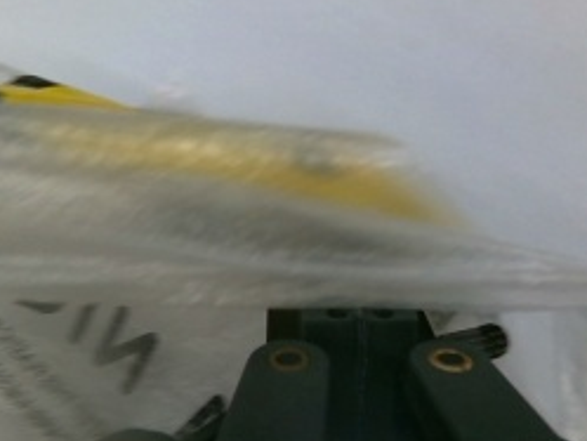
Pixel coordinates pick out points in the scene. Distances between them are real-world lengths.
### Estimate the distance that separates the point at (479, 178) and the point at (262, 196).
60mm

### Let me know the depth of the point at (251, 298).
114mm

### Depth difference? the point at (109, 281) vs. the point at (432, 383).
51mm

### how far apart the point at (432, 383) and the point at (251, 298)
56mm

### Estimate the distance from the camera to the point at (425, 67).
154mm

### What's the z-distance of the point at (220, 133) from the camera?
129mm

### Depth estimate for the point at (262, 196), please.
119mm

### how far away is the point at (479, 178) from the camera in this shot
138mm

